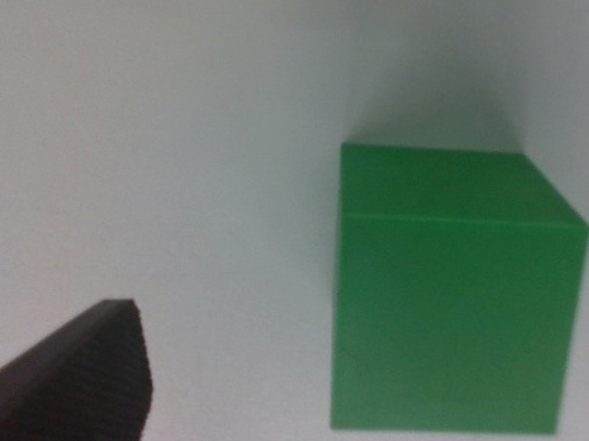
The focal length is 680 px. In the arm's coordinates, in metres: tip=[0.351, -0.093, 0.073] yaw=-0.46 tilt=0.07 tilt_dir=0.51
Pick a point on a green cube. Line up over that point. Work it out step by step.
Green cube: at (452, 289)
Going straight down, the gripper lands at: (401, 283)
Offset right in the image ≈ 0.010 m
Offset up in the image ≈ -0.002 m
Image right, in the arm's axes = (cos(yaw), sin(yaw)) = (cos(-0.46), sin(-0.46)) = (0.896, -0.444)
Image up, in the arm's axes = (-sin(yaw), cos(yaw)) = (0.444, 0.896)
Move = offset right * image right + offset up * image up = 0.010 * (0.896, -0.444) + (-0.002) * (0.444, 0.896) = (0.008, -0.006) m
Goal = tip + move = (0.351, -0.093) + (0.008, -0.006) = (0.359, -0.099) m
Distance to move = sqrt(0.008^2 + (-0.006)^2) = 0.010 m
Lined up to begin with (within 0.02 m)? 0.010 < 0.02, so yes
